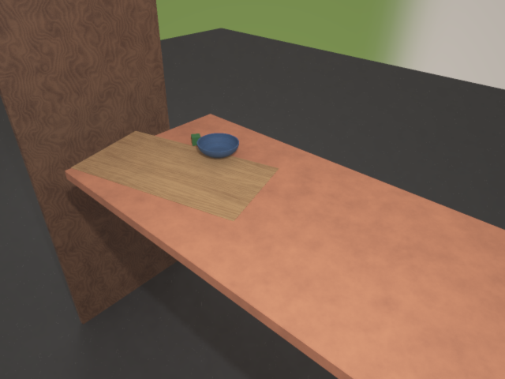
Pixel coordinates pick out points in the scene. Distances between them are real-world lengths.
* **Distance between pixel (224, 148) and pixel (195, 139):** 9.5 centimetres
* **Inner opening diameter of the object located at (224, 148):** 11.6 centimetres
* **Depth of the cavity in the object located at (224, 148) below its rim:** 3.4 centimetres
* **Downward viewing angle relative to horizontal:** 34°
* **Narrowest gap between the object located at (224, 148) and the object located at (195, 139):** 2.1 centimetres
